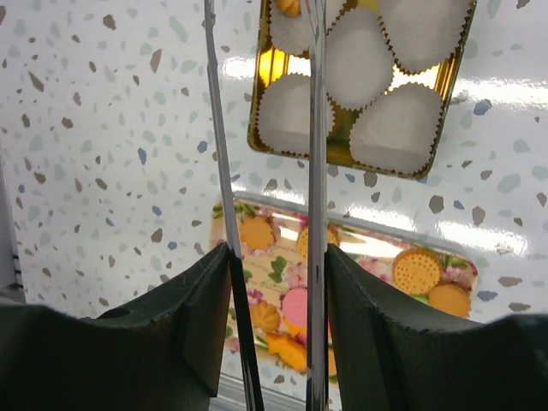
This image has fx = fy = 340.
the spot at 431,331 distance to camera:
45 millimetres
the spot at 280,195 distance to camera:
388 millimetres
the spot at 506,286 distance to camera:
343 millimetres
the spot at 76,246 distance to camera:
511 millimetres
the spot at 373,79 distance to camera:
299 millimetres
the spot at 384,292 distance to camera:
90 millimetres
measured depth of the spot at 391,130:
311 millimetres
Distance (the spot at 373,79, the spot at 280,195):
158 millimetres
